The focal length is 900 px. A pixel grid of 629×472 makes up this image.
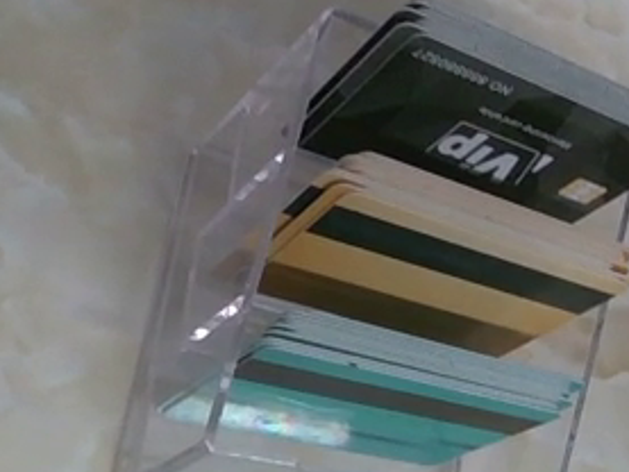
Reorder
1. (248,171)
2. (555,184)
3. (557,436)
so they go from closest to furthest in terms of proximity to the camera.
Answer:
(248,171)
(555,184)
(557,436)

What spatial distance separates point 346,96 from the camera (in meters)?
0.21

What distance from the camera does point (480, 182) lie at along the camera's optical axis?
237mm

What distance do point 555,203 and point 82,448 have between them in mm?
139

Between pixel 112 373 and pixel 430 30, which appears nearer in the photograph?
pixel 430 30

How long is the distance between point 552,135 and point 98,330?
0.406ft

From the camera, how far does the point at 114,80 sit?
9.34 inches

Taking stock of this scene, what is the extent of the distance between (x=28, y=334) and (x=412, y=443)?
106 millimetres

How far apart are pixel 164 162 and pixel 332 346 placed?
0.253 ft

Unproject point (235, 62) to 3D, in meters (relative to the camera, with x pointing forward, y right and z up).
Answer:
(0.255, -0.023, 0.050)

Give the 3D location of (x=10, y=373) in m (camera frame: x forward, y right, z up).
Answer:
(0.217, -0.074, -0.033)

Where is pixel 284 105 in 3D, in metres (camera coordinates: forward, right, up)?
(0.206, -0.007, 0.030)

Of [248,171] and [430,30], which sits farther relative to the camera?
[248,171]

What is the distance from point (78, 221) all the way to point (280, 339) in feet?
0.23

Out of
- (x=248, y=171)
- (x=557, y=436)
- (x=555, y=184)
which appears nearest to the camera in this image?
(x=248, y=171)

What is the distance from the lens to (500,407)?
225 millimetres

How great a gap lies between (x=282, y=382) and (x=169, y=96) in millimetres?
88

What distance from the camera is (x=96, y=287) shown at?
230 mm

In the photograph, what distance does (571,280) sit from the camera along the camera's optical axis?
0.739 feet

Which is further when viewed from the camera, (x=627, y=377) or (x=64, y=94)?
(x=627, y=377)

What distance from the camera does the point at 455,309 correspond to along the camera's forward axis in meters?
0.23

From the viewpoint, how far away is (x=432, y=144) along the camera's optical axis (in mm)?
221

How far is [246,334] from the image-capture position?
7.68 inches
